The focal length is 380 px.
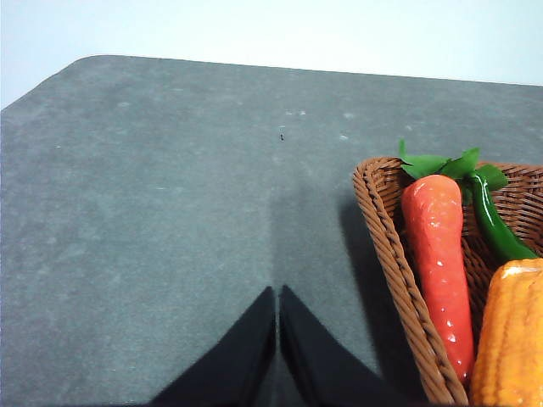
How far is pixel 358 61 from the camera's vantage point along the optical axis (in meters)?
0.716

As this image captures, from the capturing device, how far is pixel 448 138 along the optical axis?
1.685 ft

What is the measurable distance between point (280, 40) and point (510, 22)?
0.407 meters

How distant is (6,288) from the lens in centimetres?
26.1

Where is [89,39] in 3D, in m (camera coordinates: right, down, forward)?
(-0.340, -0.288, 0.683)

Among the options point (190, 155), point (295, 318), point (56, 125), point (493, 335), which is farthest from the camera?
point (56, 125)

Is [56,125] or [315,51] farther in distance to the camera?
[315,51]

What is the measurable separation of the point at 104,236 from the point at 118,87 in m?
0.346

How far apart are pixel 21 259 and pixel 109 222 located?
6.6 centimetres

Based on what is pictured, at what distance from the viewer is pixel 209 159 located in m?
0.422

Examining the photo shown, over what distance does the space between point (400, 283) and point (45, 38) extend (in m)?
0.753

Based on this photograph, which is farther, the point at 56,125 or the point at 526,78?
the point at 526,78

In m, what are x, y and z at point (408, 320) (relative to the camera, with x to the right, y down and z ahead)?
(0.062, 0.058, 0.190)

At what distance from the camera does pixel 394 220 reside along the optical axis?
30.9cm

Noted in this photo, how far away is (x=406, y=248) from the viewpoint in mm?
282

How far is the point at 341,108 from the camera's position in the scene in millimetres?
577

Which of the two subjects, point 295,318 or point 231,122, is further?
point 231,122

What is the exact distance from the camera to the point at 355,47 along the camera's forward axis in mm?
702

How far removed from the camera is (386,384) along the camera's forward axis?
73mm

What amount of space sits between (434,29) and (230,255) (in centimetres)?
60.3

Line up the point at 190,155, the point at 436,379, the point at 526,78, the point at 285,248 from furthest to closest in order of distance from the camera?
the point at 526,78 → the point at 190,155 → the point at 285,248 → the point at 436,379

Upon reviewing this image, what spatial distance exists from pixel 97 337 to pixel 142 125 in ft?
1.001

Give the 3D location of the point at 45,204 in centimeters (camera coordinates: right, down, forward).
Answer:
(-20.6, 0.2, 33.7)
